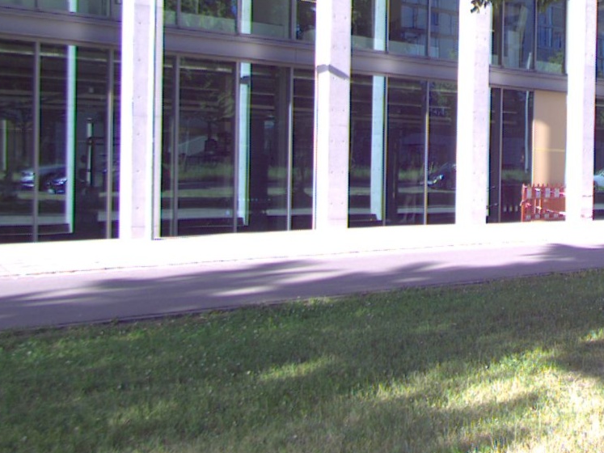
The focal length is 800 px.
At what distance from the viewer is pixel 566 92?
21781 millimetres

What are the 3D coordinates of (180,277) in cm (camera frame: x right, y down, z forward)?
(-141, 57, 1040)

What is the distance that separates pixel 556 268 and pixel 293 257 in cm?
379

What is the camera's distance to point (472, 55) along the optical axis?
17.6m

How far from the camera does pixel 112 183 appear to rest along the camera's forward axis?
16190 mm

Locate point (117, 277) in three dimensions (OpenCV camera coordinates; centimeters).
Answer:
(-213, 56, 1037)

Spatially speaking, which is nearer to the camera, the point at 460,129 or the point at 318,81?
the point at 318,81

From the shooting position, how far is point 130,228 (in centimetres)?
1431

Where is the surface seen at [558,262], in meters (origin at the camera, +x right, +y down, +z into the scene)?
(3.85, 0.55, 11.71)

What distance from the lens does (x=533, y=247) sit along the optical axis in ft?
44.0

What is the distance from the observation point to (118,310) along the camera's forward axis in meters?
8.44

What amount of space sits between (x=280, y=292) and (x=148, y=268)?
243cm

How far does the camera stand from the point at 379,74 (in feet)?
68.2

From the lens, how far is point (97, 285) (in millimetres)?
9845

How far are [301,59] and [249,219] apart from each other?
153 inches

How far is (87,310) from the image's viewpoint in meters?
8.47

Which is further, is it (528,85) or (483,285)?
(528,85)

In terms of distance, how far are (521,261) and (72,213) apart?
9.64m

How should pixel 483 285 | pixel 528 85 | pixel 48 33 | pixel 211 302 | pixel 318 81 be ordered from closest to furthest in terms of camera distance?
pixel 211 302 < pixel 483 285 < pixel 48 33 < pixel 318 81 < pixel 528 85

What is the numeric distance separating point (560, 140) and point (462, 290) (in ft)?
45.0

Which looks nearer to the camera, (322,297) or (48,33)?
(322,297)

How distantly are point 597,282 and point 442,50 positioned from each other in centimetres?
1227

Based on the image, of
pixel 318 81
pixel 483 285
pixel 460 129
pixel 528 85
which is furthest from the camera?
pixel 528 85
